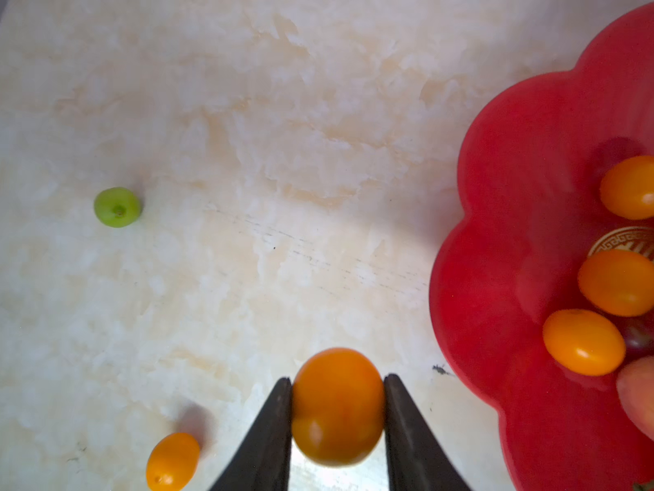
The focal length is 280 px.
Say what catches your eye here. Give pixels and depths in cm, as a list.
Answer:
- orange (339, 416): 8.1 cm

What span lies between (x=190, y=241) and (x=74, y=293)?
4.88 inches

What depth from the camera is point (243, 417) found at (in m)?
0.212

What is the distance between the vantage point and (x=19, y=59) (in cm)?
30.2

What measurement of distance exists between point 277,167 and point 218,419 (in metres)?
0.186

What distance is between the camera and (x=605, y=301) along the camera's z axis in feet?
0.451

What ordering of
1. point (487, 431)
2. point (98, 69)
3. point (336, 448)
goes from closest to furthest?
point (336, 448)
point (487, 431)
point (98, 69)

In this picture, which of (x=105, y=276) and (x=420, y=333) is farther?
(x=105, y=276)

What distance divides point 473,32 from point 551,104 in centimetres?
9.2

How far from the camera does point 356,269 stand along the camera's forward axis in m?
0.199

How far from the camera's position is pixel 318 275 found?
8.08 inches

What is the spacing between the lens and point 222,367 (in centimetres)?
21.9

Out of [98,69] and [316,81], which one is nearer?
[316,81]

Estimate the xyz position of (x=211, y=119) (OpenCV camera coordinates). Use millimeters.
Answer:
(-99, -102, 238)

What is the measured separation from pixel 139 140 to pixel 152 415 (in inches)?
8.65

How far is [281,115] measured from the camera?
0.222m

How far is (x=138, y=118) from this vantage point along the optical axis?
0.257 m

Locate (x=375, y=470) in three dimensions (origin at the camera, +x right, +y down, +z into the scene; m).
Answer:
(0.032, 0.139, 0.187)
